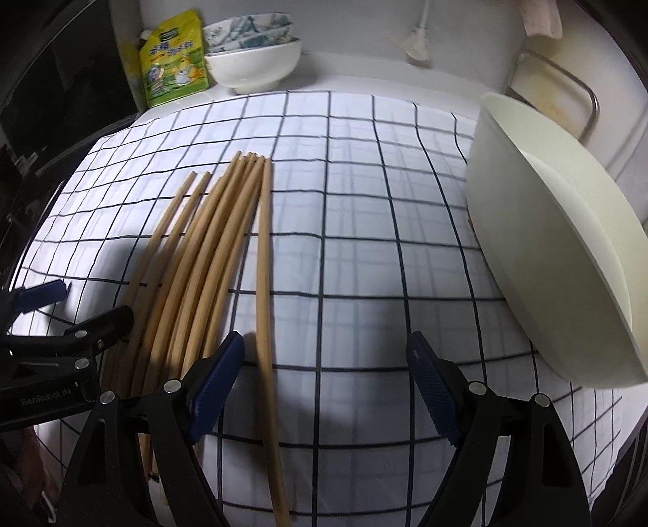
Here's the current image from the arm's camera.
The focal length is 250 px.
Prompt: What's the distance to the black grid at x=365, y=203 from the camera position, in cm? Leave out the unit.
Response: 16.7

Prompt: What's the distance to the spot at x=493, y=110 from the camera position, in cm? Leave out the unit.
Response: 15.1

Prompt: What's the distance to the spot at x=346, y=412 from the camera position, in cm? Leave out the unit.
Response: 10.6

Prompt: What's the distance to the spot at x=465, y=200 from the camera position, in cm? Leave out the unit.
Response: 17.7

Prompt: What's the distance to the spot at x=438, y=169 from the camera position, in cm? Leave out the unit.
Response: 19.4

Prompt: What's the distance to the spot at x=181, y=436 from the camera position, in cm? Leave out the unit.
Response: 4.9

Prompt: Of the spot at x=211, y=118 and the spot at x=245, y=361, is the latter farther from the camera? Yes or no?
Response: no

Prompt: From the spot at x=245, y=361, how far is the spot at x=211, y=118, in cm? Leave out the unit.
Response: 25.9

